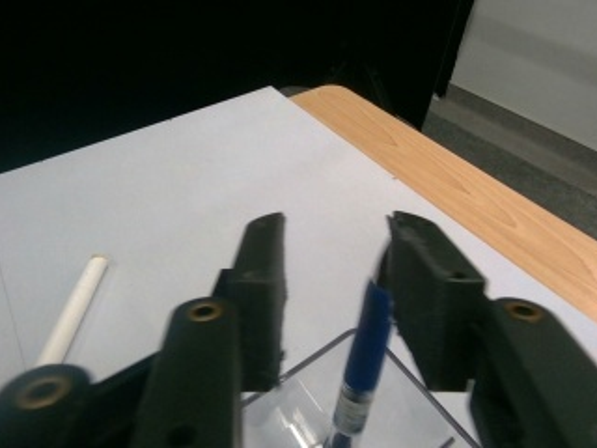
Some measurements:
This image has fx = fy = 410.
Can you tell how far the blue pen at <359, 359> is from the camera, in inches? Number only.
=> 4.5
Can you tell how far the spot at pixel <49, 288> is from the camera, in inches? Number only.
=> 10.6
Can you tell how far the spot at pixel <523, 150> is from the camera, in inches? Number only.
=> 58.9
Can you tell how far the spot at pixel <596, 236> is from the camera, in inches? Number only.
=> 47.1
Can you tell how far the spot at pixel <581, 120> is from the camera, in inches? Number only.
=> 54.4
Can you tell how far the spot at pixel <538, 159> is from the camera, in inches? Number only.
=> 57.5
